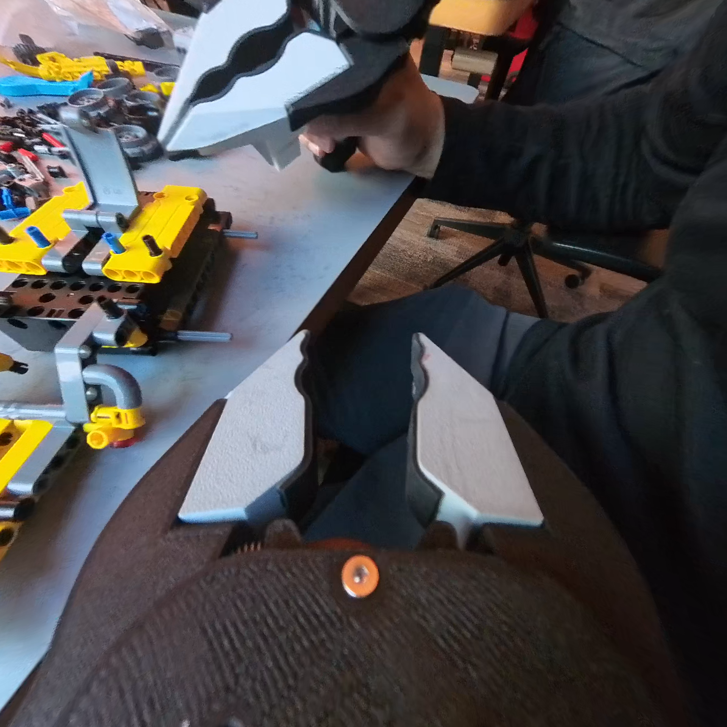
the depth at the grey table at (299, 220), in centimeters? Just the number. -> 22.4
Estimate how far from the lens the spot at pixel (338, 510) is. Give it in centimeters. Just the number. -> 20.9
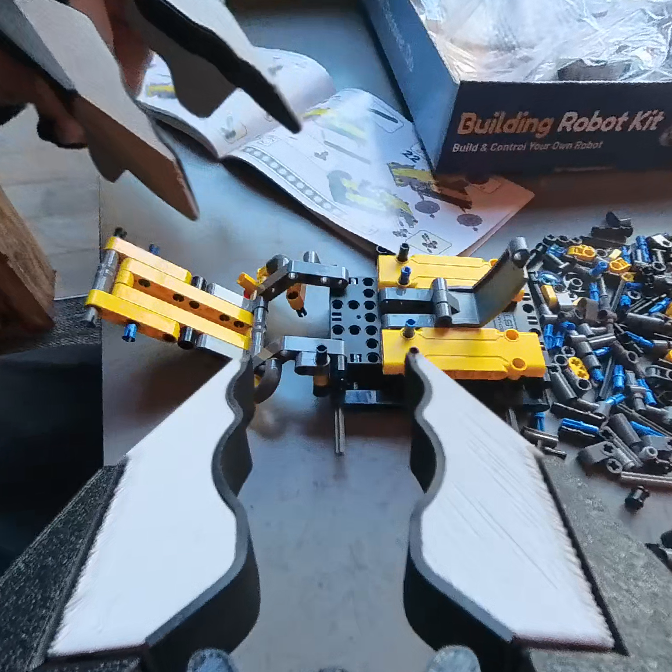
the depth at the blue cardboard box at (561, 134), in centimeters? Just the number. -> 33.4
Estimate how far from the lens the thin dark axle at (339, 430) is. Give it in centimeters. Just the number. -> 20.9
